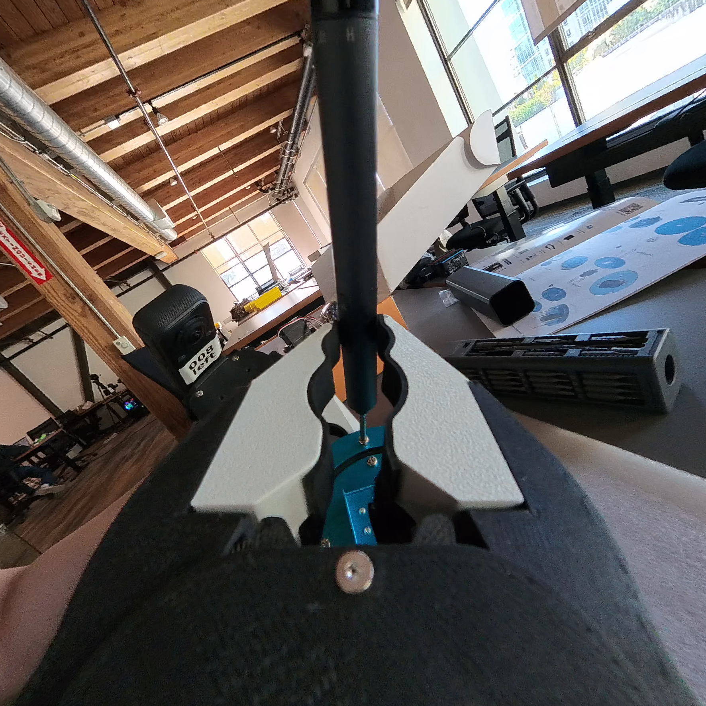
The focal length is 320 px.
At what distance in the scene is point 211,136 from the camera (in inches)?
186.77

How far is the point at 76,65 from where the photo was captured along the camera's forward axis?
267.0cm

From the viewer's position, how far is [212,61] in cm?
342.9

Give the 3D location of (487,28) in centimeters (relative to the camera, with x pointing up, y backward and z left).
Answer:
(327.8, -315.4, -137.3)

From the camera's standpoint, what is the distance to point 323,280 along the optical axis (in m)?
0.745

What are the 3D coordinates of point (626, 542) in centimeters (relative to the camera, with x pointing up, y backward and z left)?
(-8.6, -14.3, -12.4)

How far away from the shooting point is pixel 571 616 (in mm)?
45

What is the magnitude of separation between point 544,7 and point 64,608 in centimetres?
430.3

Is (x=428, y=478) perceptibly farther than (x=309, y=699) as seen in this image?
Yes

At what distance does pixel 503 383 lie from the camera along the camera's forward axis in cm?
26.1

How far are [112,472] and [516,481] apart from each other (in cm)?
527.3

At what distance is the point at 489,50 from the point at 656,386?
4610 millimetres

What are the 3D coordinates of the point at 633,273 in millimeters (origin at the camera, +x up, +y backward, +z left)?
(79, -310, -280)

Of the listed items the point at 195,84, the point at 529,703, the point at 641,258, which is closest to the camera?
the point at 529,703

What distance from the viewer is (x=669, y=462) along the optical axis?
0.163 m

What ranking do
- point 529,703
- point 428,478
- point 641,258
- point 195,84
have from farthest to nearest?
point 195,84, point 641,258, point 428,478, point 529,703

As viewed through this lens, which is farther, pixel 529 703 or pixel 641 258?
pixel 641 258

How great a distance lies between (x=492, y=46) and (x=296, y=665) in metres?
4.742

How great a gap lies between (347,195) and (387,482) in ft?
0.274

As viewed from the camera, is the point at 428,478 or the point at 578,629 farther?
the point at 428,478

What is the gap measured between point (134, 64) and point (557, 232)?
4.050m

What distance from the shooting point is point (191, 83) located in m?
3.415

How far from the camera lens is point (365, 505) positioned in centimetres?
17.0
